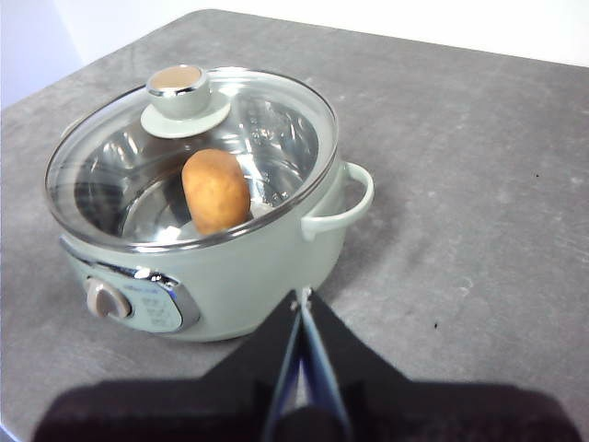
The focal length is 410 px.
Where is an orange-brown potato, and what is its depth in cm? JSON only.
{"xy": [213, 181], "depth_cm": 34.9}
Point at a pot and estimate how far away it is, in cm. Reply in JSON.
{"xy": [152, 275], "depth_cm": 27.7}
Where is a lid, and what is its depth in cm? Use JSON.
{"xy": [113, 180], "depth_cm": 38.0}
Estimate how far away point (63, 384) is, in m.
0.354
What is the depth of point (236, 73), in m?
0.398
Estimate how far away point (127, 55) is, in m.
0.826
